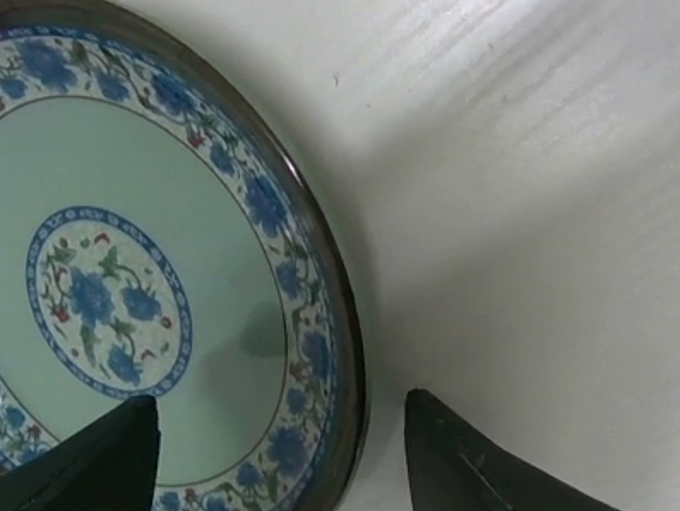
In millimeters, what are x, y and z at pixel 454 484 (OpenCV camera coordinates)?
(17, 33, 96)

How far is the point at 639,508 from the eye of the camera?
13.7 cm

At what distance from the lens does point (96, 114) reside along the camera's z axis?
153 millimetres

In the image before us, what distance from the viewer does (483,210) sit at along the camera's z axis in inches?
5.18

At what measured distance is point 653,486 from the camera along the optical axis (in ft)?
0.442

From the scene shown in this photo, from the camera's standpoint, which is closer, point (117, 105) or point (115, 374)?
point (117, 105)

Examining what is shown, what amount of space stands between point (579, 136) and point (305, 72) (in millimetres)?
53

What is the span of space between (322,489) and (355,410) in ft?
0.077

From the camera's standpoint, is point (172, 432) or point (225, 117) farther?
point (172, 432)

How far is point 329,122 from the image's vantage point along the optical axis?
0.450ft

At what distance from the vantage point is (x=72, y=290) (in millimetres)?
175

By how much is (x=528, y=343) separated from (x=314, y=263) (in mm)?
46

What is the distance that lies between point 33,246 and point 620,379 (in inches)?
5.68

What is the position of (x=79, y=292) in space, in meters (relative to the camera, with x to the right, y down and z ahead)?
(-0.068, 0.010, 0.174)

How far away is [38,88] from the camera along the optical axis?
0.155 m

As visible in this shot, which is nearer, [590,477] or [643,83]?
[643,83]

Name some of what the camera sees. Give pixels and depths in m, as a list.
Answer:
- dark green plate (96, 288): 0.172 m

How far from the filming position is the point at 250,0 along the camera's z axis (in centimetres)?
13.7
